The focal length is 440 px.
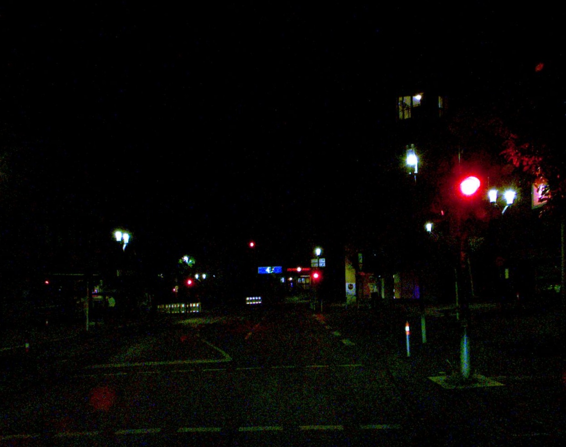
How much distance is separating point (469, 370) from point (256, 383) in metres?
3.48

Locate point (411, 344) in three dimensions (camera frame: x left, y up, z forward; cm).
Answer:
(-337, -311, 1119)

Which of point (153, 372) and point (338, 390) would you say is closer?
point (338, 390)

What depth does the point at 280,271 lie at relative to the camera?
62208 millimetres

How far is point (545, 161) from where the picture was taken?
4.73 meters

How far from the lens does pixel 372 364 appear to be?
8.83m

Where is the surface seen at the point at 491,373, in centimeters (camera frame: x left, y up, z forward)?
(-353, -250, 723)

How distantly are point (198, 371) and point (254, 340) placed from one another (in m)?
5.94

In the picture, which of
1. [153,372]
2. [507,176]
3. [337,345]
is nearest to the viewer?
[507,176]

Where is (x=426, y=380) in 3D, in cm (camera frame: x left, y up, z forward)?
(-233, -251, 689)

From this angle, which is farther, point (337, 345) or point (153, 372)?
point (337, 345)

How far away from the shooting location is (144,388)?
279 inches

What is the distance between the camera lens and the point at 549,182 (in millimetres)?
5602

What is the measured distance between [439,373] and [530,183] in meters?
3.43

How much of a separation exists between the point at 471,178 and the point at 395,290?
4049cm

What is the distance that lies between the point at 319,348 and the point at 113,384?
5.65 metres

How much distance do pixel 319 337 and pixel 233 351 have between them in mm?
3887

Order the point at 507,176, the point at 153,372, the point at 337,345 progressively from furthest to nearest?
the point at 337,345
the point at 153,372
the point at 507,176

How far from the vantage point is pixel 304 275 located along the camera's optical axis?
63.1m

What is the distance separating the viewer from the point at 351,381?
23.8 ft

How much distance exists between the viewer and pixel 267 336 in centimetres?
1564

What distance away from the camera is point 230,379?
7550 millimetres

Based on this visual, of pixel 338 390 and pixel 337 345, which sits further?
pixel 337 345
